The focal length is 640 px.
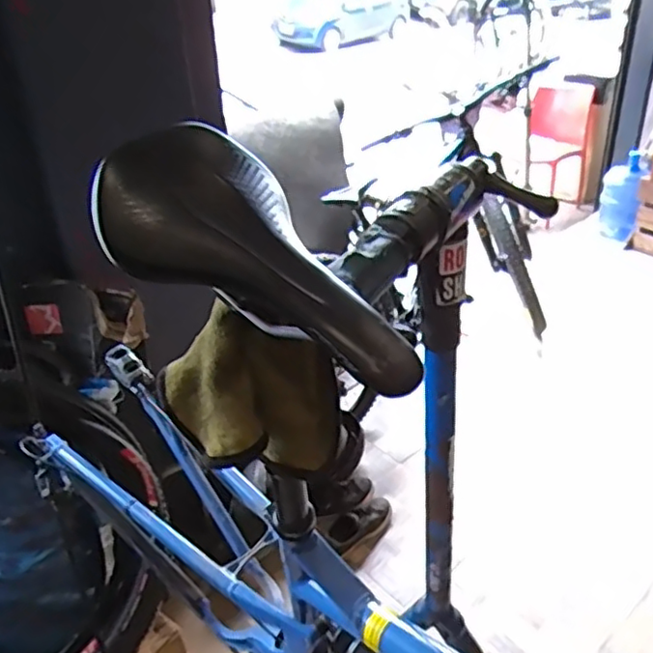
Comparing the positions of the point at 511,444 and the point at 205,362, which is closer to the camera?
the point at 205,362

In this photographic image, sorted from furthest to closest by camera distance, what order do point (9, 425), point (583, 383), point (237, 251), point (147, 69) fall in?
point (583, 383)
point (147, 69)
point (9, 425)
point (237, 251)

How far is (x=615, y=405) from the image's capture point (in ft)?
8.127

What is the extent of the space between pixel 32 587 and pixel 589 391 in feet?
6.930

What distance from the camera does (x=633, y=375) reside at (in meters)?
2.645

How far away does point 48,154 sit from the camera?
1.242 meters

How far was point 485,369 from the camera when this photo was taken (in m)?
2.455

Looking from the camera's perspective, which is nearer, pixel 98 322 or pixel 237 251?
pixel 237 251

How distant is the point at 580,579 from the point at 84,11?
1.799m

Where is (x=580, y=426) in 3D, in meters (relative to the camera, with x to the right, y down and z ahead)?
(0.911, 0.359, 2.289)

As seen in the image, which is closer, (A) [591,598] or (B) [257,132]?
(A) [591,598]

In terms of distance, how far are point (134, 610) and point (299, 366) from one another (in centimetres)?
103.2

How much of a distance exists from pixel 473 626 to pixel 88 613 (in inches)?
40.63

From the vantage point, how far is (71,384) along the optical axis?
4.528 ft

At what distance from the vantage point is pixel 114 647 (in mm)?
1240

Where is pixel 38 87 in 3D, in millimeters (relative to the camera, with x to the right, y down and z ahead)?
(-499, -413, 1102)

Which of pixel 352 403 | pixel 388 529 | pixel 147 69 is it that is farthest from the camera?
pixel 352 403

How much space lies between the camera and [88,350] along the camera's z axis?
1434 millimetres

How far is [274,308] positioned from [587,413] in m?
2.224

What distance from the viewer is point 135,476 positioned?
4.276ft

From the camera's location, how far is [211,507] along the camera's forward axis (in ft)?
3.320

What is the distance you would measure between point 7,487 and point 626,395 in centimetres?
222.4

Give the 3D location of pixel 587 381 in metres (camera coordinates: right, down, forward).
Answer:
(1.080, 0.226, 2.634)
